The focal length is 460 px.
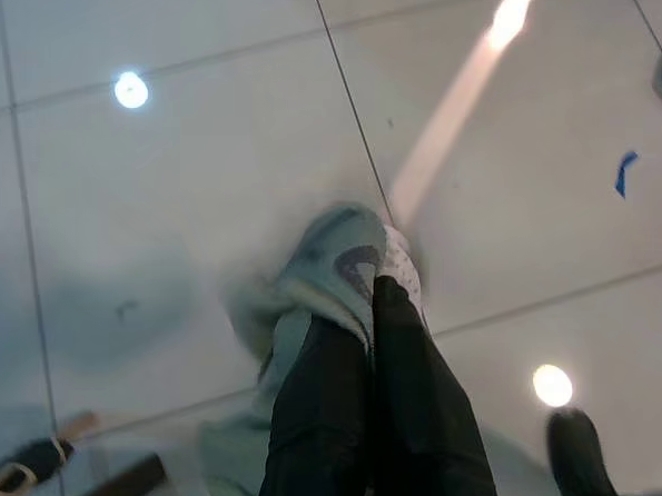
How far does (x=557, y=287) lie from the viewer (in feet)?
2.346

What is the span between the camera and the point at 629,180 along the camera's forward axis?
77.2 cm

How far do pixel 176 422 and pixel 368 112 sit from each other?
0.579 meters

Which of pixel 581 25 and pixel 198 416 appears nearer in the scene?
pixel 198 416

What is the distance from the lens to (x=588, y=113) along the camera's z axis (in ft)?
2.634

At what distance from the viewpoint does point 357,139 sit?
764 mm

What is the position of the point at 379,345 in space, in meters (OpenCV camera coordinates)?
(0.008, 0.015, 0.072)

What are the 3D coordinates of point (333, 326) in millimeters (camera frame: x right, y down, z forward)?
(0, 13, 76)

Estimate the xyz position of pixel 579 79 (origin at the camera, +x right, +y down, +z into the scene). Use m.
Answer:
(0.451, -0.306, 0.818)

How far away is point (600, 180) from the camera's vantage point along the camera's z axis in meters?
0.771

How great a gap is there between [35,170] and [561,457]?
36.53 inches

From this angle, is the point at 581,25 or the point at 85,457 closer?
the point at 85,457

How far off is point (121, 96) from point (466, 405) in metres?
0.862

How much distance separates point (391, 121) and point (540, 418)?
1.709 ft

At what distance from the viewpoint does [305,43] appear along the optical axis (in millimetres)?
803

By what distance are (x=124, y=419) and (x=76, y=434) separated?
0.210 ft

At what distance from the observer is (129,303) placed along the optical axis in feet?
2.314

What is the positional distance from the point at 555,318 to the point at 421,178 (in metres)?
0.303

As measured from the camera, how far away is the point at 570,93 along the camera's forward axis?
0.811 metres

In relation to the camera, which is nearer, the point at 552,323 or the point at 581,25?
the point at 552,323

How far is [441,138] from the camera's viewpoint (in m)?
0.772
